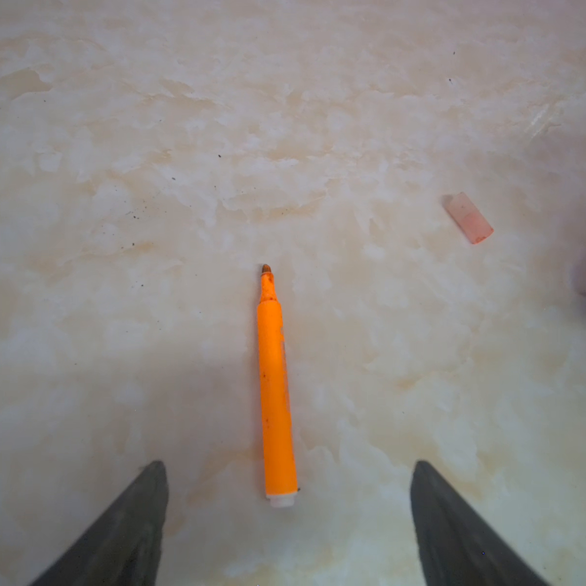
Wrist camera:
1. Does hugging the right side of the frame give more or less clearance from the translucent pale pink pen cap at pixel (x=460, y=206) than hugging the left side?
less
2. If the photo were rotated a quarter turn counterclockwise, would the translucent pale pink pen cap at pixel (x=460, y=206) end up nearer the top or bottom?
top
